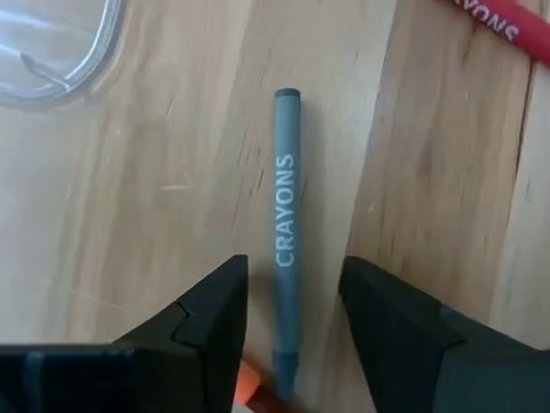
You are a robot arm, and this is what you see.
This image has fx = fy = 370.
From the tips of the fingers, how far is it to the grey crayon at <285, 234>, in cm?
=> 2
